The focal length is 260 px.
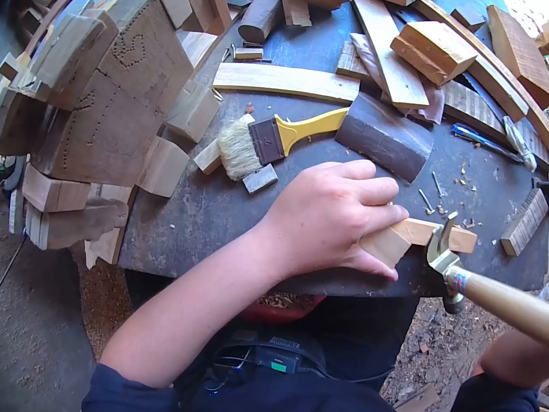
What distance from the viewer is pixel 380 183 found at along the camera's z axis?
0.196m

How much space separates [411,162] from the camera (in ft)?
0.777

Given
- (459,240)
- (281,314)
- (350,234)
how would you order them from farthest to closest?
(281,314)
(459,240)
(350,234)

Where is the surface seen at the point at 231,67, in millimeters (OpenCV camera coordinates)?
(-58, -160, 267)

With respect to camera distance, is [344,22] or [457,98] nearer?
[457,98]

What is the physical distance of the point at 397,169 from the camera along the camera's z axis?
9.80 inches

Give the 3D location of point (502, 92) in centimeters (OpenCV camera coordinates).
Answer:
(28.6, -16.5, 21.7)

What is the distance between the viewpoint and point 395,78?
22.2cm

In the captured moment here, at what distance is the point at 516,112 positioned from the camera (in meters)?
0.212

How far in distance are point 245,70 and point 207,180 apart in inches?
5.12

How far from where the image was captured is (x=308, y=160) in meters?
0.263

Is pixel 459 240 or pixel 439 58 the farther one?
pixel 459 240

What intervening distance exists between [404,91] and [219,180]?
0.689ft

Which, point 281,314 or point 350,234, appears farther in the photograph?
point 281,314

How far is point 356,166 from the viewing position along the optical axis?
205mm

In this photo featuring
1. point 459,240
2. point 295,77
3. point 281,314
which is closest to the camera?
point 459,240

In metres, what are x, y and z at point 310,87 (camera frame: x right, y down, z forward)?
(0.033, -0.130, 0.259)

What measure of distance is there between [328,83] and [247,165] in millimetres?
127

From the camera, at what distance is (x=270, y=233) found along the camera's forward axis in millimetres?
217

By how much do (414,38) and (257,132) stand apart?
191 millimetres

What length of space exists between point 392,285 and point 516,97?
1.031ft

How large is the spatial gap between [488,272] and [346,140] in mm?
249

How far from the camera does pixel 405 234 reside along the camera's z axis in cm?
22.6
